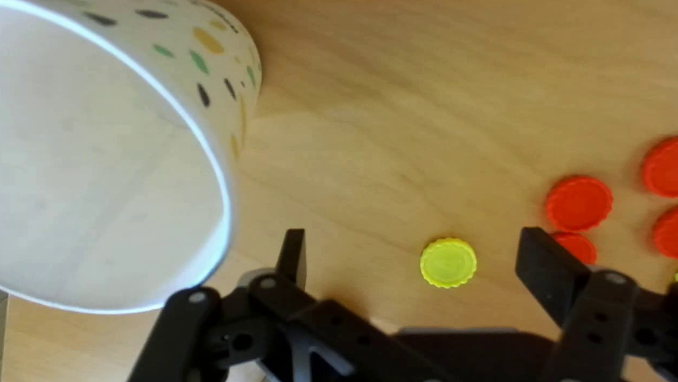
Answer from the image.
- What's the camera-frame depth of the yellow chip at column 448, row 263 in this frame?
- 22.6 cm
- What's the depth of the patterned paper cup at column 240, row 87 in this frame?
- 13.9 cm
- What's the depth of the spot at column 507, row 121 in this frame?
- 19.5 cm
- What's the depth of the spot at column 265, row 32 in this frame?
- 18.6 cm
